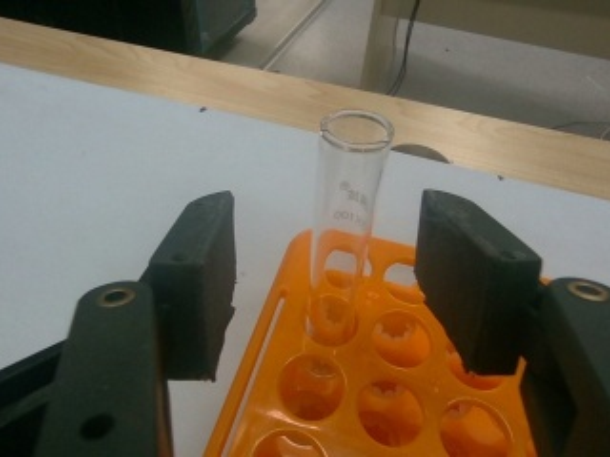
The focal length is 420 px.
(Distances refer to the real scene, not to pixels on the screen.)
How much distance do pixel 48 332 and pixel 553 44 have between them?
140.7cm

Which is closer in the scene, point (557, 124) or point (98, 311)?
point (98, 311)

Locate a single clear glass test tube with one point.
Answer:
(349, 214)

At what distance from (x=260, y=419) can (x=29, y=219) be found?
17.7cm

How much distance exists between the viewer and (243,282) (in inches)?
7.70

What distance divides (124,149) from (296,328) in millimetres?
186

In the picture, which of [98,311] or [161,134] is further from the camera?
[161,134]

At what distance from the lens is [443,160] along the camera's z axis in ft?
0.975

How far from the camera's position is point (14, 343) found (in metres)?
0.169

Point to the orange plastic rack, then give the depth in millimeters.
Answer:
(389,391), 117 millimeters

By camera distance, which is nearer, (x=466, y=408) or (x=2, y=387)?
(x=2, y=387)

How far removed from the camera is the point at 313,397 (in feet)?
0.380

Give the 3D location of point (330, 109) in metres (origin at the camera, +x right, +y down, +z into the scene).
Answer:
(0.021, -0.096, 0.334)

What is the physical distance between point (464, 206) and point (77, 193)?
0.698 ft

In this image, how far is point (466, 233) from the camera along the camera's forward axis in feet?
0.268

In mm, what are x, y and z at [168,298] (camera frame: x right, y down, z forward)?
(-25, 13, 74)

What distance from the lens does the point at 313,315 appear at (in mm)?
128

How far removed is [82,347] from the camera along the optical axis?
0.060m

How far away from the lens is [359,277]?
0.378 feet
